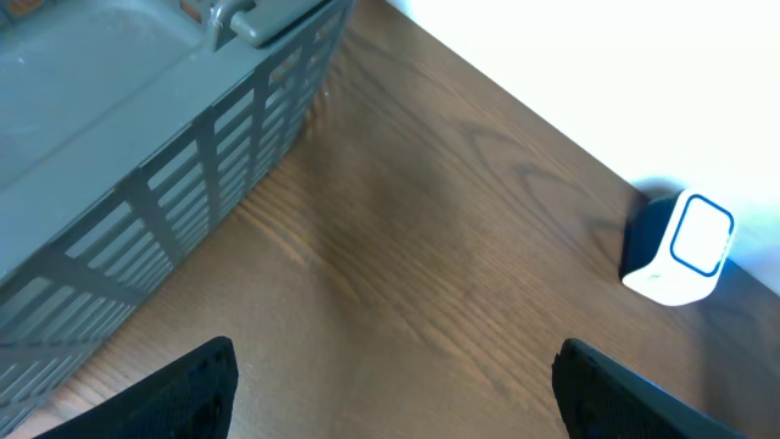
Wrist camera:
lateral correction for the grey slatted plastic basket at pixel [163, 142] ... left
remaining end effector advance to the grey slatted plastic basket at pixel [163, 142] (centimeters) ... 3.9
